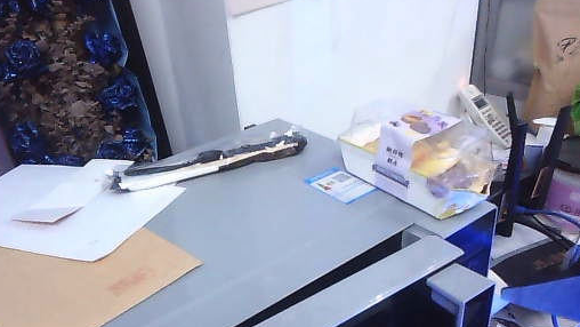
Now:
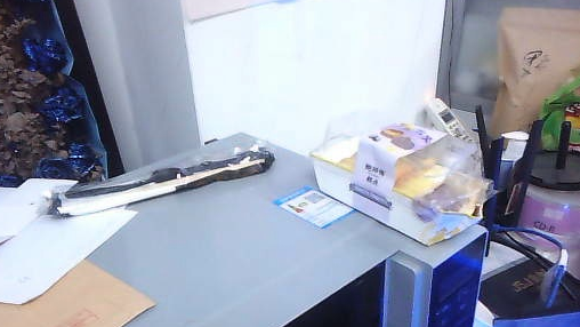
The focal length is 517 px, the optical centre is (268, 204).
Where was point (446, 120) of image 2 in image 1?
[479, 106]
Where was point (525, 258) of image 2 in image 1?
[549, 240]
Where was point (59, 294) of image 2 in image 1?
[124, 254]
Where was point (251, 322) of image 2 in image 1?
[282, 279]
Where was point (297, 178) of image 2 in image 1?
[327, 160]
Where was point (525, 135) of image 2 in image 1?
[554, 121]
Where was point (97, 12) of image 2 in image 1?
[148, 7]
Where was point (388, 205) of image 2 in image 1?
[406, 183]
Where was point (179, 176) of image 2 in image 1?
[222, 157]
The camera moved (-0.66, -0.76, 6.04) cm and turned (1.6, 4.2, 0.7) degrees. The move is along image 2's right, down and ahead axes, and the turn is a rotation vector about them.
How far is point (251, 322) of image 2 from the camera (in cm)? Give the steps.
Match in image 1: (282, 279)
Lens distortion: small
With the camera's turn undone = (282, 279) rotated by (-1.6, -4.2, -0.7) degrees = (245, 294)
Shift in y = 294 - 322 = -28 px
Pixels from centre = 294 - 204 = 90 px
Depth = (focal length * move down - pixels from centre * move ahead) / shift = (517 * (-0.76) - 90 * 6.04) / (-28) = (-392.92 - 543.6) / (-28) = -936.52 / (-28) = 33.4 cm
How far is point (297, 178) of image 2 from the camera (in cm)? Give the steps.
Match in image 1: (327, 160)
Lens distortion: small
With the camera's turn undone = (327, 160) rotated by (-1.6, -4.2, -0.7) degrees = (288, 174)
Shift in x = 288 - 297 = -9 px, too small to triangulate
Estimated depth ~ 50.3 cm
